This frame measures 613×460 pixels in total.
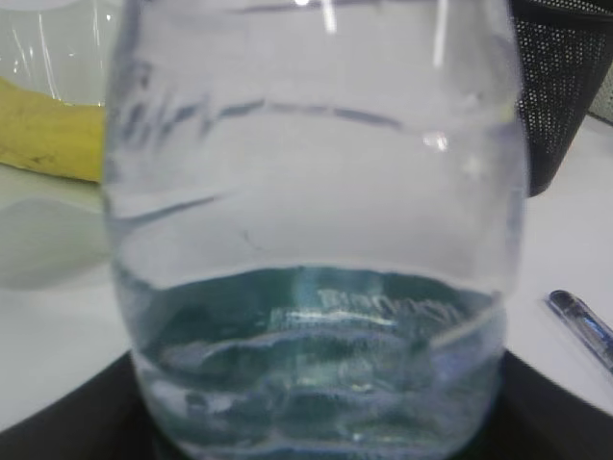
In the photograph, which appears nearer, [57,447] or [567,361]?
[57,447]

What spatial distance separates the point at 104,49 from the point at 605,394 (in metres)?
0.317

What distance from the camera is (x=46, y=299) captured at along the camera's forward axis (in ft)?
0.627

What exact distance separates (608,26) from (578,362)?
0.147 m

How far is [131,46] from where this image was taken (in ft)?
0.965

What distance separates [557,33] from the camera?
0.214 metres

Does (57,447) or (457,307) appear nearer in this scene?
(57,447)

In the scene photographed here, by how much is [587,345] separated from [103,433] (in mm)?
196

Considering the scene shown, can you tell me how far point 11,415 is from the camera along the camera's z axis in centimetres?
15.6

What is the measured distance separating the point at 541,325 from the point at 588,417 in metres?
0.145

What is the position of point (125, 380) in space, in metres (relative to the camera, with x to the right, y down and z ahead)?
(-0.031, 0.026, 0.084)

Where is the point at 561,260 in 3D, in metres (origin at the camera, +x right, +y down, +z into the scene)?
(0.127, 0.015, 0.239)

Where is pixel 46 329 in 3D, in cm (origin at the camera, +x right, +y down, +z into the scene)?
(-9.8, 3.7, 18.1)

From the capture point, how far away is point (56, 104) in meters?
0.234

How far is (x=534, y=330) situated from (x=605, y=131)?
22.9 centimetres

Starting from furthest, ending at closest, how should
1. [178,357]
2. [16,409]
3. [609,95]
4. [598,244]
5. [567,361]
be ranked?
[609,95]
[598,244]
[567,361]
[16,409]
[178,357]

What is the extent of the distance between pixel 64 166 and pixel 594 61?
25.5 cm

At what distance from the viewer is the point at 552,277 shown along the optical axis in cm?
22.9

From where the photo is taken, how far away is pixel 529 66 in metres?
0.230

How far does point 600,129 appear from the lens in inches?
14.03

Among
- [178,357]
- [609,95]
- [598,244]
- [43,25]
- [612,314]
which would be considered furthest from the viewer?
[609,95]

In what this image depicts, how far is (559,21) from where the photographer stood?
8.30 inches
